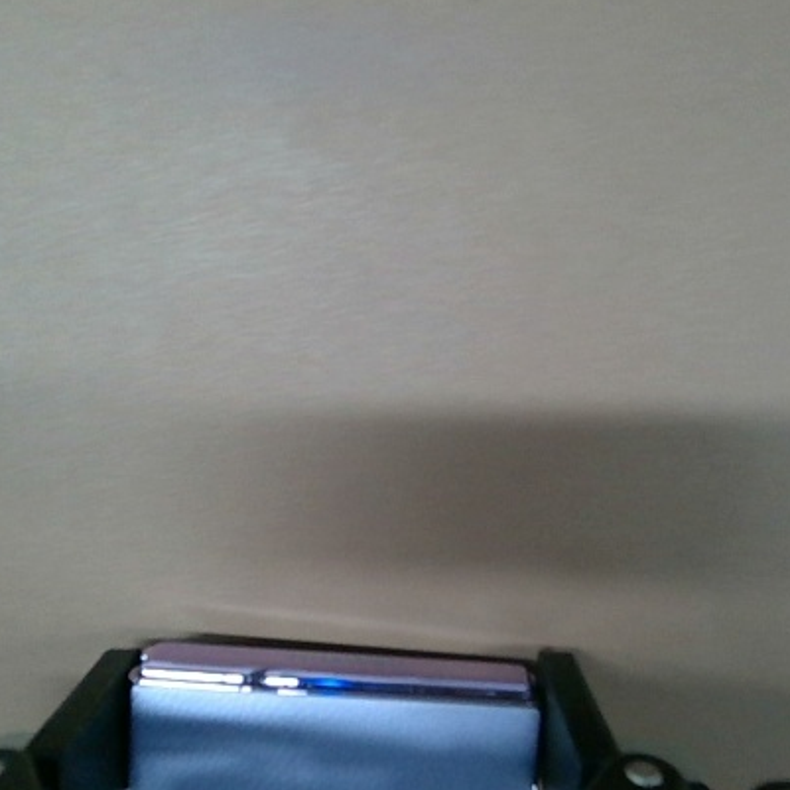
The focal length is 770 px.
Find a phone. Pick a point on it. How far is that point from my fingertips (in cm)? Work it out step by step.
Where the fingertips would meet: pixel (346, 680), depth ~ 16.4 cm
Phone: pixel (288, 759), depth ~ 13.3 cm
Ahead = object depth - fingertip depth = 13.3 - 16.4 = -3.1 cm
Right of the fingertips ~ -0.8 cm
Down from the fingertips ~ 0.3 cm
Straight-line distance = sqrt(ahead**2 + right**2 + down**2) = sqrt((-3.1)**2 + (-0.8)**2 + 0.3**2) = 3.2 cm
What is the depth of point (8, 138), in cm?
14.9
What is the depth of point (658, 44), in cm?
14.0
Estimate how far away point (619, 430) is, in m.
0.145
